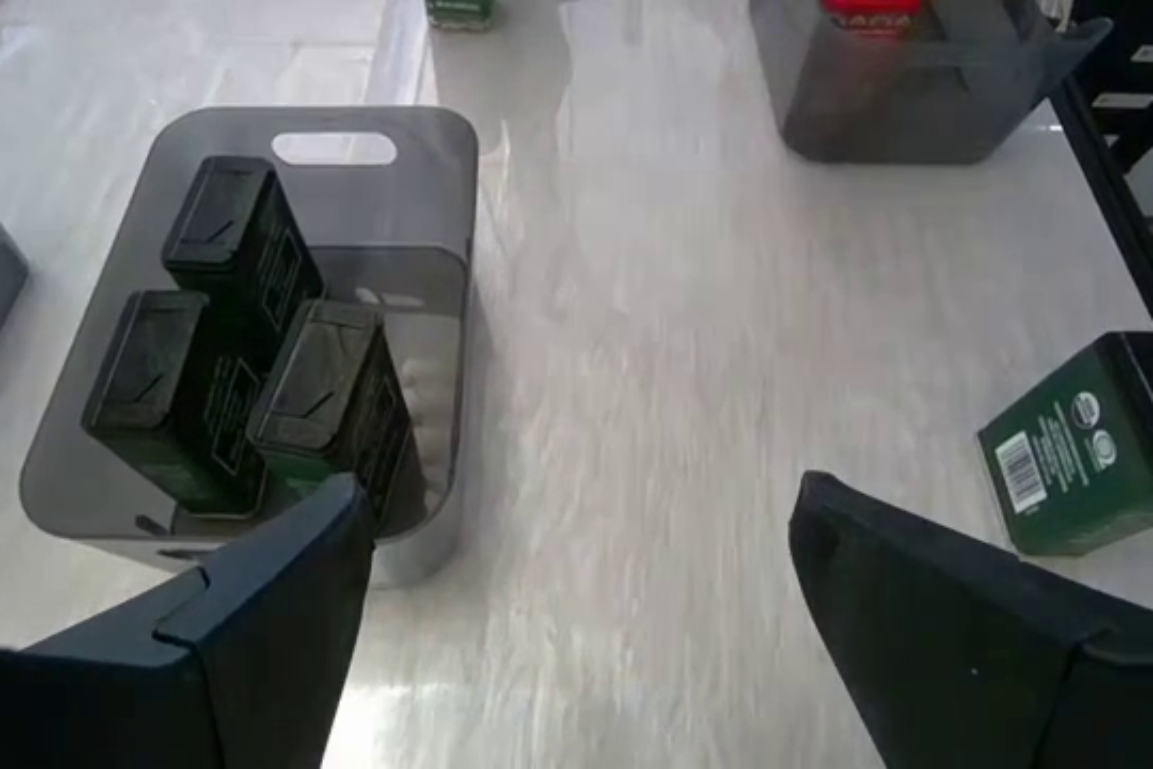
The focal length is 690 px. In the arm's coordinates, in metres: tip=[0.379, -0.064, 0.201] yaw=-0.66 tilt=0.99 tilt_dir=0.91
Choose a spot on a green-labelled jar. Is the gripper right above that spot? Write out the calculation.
Green-labelled jar: pixel (1087, 447)
Where the gripper would land: (543, 739)
Error right in the image ≈ 0.197 m
Error up in the image ≈ 0.082 m
Image right, in the arm's axes = (cos(yaw), sin(yaw)) = (cos(-0.66), sin(-0.66)) = (0.790, -0.613)
Image up, in the arm's axes = (-sin(yaw), cos(yaw)) = (0.613, 0.790)
Move = error right * image right + error up * image up = 0.197 * (0.790, -0.613) + 0.082 * (0.613, 0.790) = (0.206, -0.056) m
New position = tip + move = (0.379, -0.064) + (0.206, -0.056) = (0.585, -0.120) m
Length of the move = sqrt(0.206^2 + (-0.056)^2) = 0.213 m
Lined up (within 0.02 m)? 0.213 >= 0.02, so no
